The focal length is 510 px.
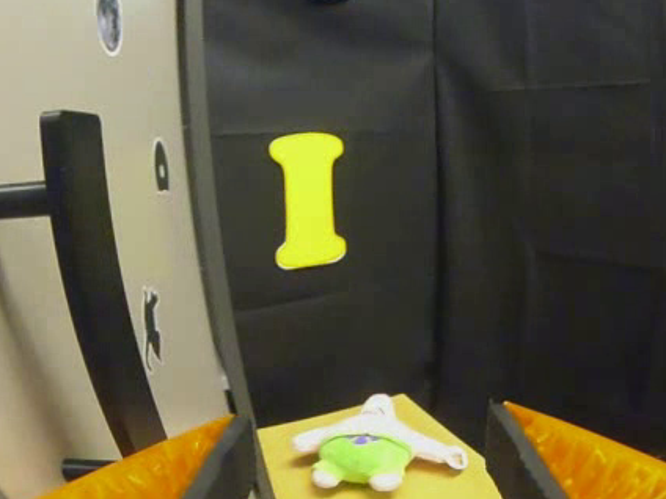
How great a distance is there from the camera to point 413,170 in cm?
95.3

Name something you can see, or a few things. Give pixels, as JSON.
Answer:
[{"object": "grey cabinet door", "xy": [3, 132]}]

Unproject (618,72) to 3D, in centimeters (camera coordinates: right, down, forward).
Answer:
(44.2, -30.6, 66.5)

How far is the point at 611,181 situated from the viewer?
0.724m

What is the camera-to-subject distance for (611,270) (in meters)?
0.757

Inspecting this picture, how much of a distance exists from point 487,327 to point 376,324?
0.225 m

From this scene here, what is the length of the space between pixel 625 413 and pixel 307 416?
600 millimetres

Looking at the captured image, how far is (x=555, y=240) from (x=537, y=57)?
0.367 metres

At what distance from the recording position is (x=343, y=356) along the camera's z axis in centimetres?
97.5

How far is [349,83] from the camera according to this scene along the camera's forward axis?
34.17 inches

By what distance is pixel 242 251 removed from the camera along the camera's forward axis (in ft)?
2.822

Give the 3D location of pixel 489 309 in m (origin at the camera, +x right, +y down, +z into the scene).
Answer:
(0.306, 0.141, 0.979)

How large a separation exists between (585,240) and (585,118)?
0.233m

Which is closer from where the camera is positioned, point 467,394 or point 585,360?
point 585,360

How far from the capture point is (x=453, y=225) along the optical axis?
970 millimetres

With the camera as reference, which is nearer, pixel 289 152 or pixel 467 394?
pixel 289 152

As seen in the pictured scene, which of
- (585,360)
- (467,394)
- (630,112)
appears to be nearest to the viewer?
(630,112)

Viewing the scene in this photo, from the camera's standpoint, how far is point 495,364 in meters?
0.992
